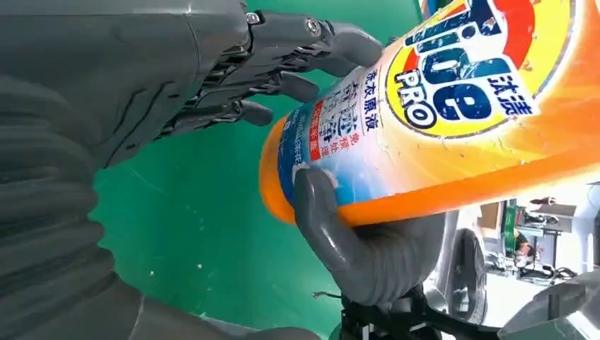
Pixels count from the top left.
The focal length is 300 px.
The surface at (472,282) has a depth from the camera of 58.7 centimetres.
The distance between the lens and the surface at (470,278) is 58.8 centimetres.
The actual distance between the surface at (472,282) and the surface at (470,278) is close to 0.9 centimetres.
